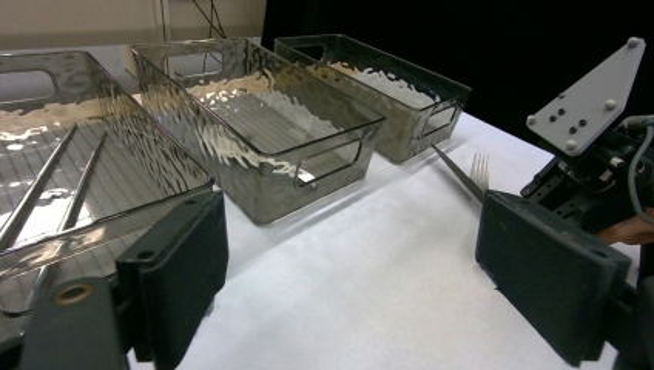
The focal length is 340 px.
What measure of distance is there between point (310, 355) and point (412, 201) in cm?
20.6

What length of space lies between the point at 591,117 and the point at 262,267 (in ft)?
0.849

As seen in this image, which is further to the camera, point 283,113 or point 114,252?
point 283,113

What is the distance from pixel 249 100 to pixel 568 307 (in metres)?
0.468

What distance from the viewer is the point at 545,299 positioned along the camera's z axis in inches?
2.76

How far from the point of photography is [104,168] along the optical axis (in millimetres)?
316

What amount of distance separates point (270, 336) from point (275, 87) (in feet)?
1.103

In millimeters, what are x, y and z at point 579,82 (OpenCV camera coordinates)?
(184, -75, 242)

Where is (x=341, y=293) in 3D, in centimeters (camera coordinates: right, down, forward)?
(1.1, 8.4, 25.8)

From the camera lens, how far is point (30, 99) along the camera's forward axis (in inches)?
13.24

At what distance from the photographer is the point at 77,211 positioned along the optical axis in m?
0.270

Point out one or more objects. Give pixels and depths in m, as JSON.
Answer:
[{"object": "fork", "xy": [480, 164], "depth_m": 0.464}]

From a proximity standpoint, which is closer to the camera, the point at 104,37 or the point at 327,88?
the point at 327,88

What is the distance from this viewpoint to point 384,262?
0.290 m

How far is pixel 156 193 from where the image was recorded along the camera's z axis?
0.995 ft

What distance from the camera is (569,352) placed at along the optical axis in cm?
6.6

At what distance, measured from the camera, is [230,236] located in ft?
0.926

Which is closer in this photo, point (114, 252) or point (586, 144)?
point (586, 144)
